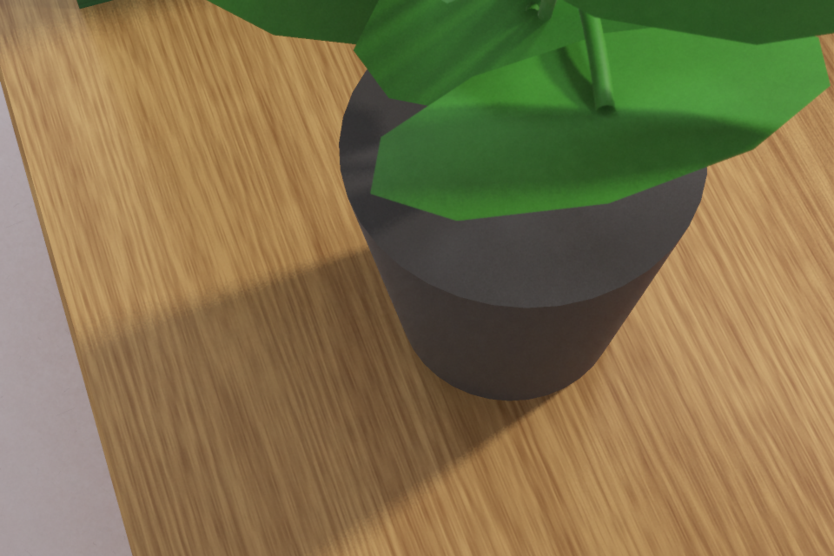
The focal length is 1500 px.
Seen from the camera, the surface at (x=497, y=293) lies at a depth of forty-six centimetres.
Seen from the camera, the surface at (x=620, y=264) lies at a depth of forty-six centimetres.
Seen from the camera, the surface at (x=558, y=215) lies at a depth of forty-seven centimetres.
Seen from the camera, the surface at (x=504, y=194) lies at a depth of twenty-eight centimetres.
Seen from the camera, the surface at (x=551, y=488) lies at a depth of fifty-four centimetres.
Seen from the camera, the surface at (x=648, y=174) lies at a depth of twenty-eight centimetres.
